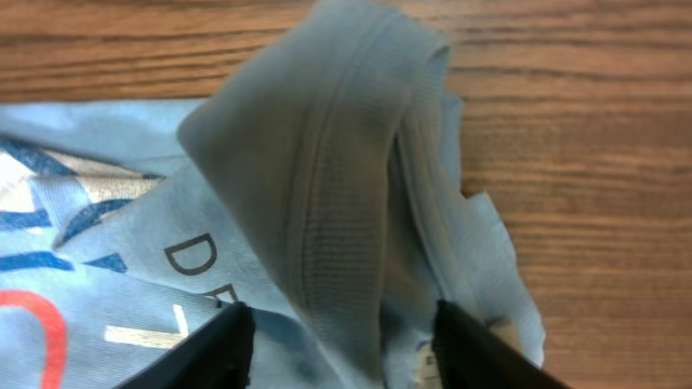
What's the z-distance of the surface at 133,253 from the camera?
10.6 cm
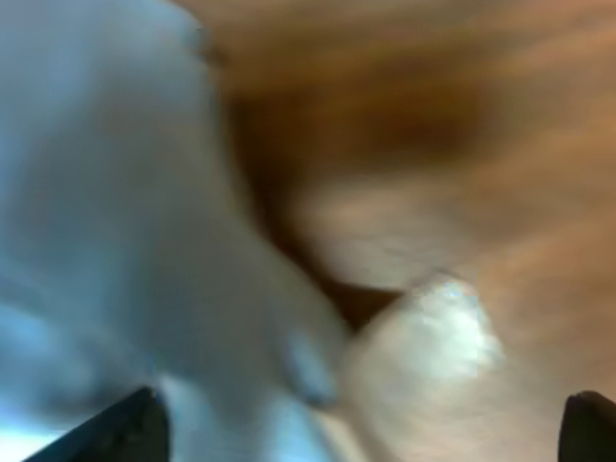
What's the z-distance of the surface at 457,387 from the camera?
13.7 cm
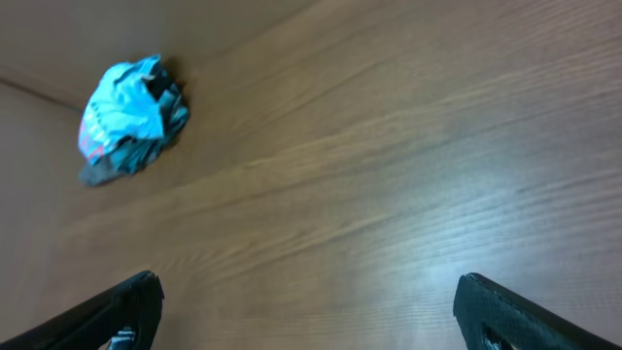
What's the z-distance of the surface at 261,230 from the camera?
55.0 cm
